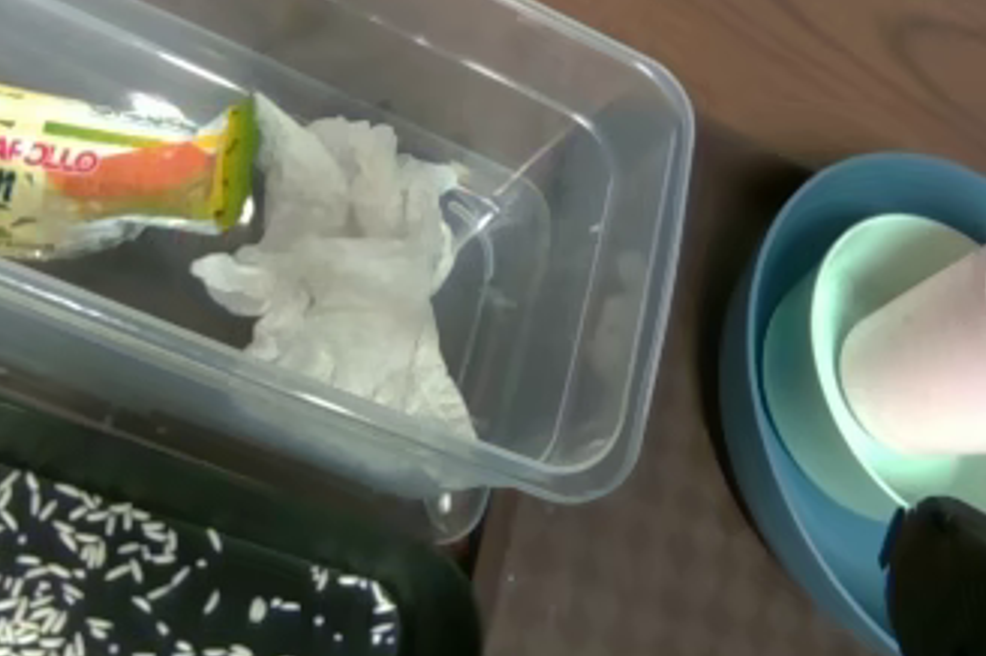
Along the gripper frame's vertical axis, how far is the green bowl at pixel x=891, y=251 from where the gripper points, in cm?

Down 10.4 centimeters.

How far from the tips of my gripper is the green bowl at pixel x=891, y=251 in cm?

32.6 centimeters.

